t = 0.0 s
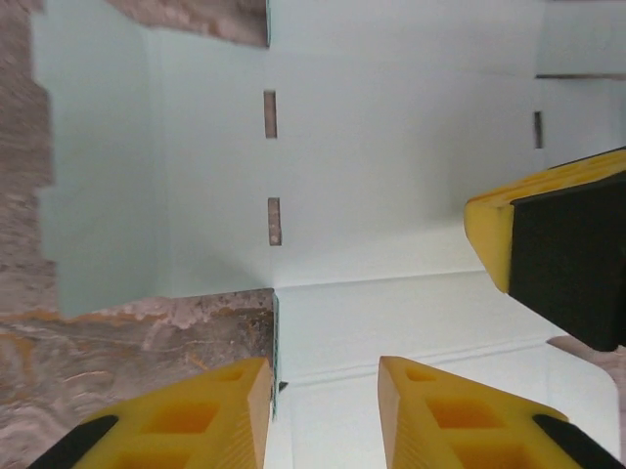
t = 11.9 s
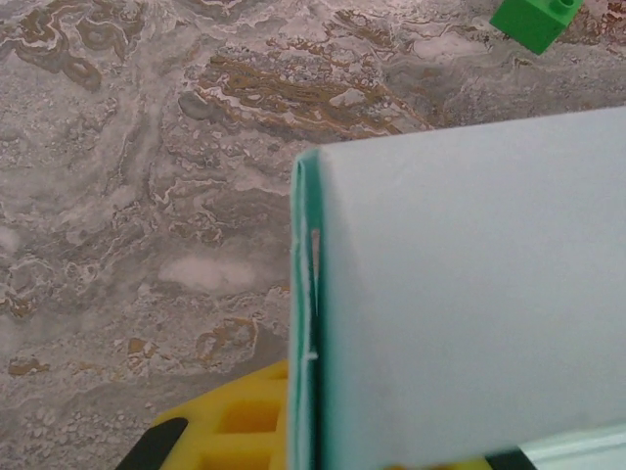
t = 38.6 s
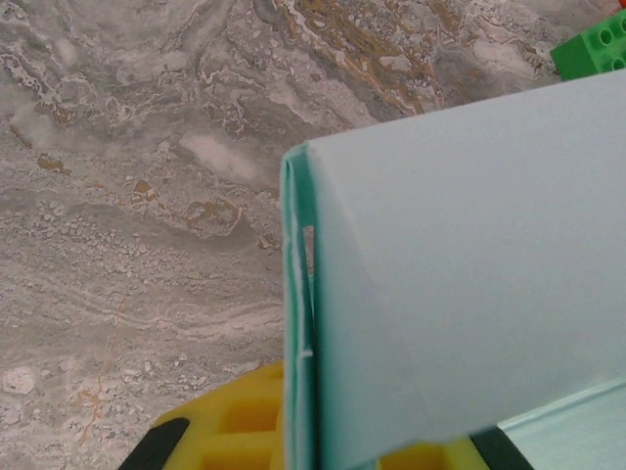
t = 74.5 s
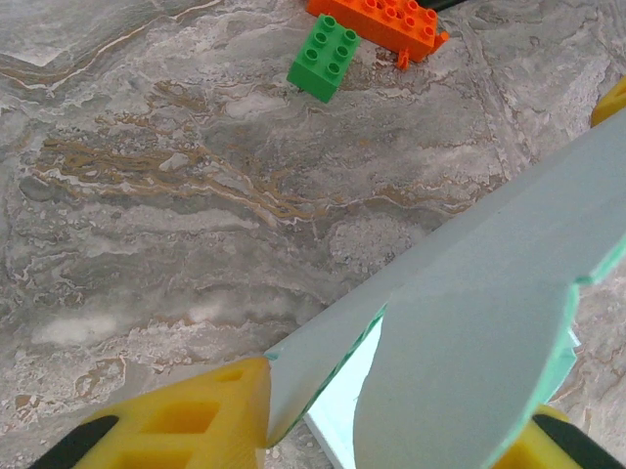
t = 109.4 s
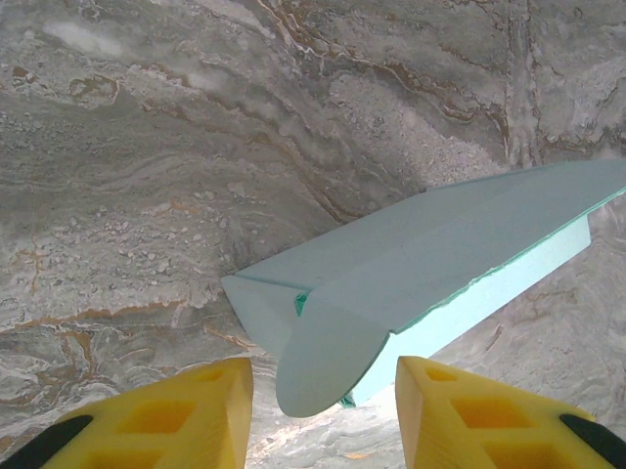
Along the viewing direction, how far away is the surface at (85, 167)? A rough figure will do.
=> 18 centimeters
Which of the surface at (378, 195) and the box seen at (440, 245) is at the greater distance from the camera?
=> the surface at (378, 195)
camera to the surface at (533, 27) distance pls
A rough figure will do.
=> 34 centimeters
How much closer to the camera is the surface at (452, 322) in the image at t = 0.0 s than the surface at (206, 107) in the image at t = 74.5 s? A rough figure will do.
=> 4 centimeters
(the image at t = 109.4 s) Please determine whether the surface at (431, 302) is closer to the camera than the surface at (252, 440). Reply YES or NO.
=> YES
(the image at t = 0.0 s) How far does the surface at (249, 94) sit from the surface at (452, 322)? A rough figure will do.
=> 14 centimeters
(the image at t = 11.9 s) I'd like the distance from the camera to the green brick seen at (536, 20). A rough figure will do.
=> 18 centimeters
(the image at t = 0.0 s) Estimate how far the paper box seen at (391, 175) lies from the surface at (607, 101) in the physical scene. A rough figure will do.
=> 15 centimeters
